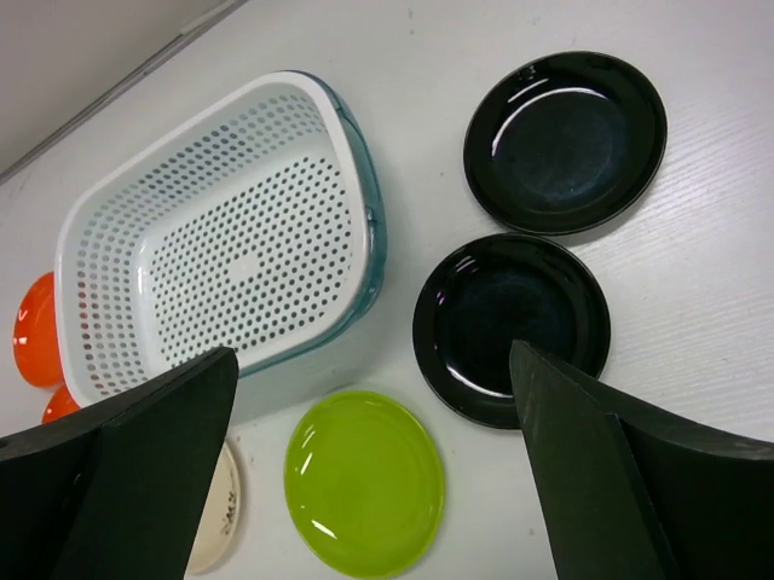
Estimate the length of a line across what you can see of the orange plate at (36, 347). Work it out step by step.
Actual size ~ 13.3 cm
Edges: (31, 288), (40, 386)
Size in the image = sqrt((40 - 31)**2 + (386 - 288)**2) = 98 px
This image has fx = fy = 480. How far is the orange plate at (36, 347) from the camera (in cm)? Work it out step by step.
Depth = focal length * actual size / size in the image = 480 * 13.3 / 98 = 65.1 cm
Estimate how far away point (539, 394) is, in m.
0.122
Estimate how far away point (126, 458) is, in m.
0.087
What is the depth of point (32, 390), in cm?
62.4
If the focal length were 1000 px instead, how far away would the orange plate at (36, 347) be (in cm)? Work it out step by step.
Depth = focal length * actual size / size in the image = 1000 * 13.3 / 98 = 135.7 cm
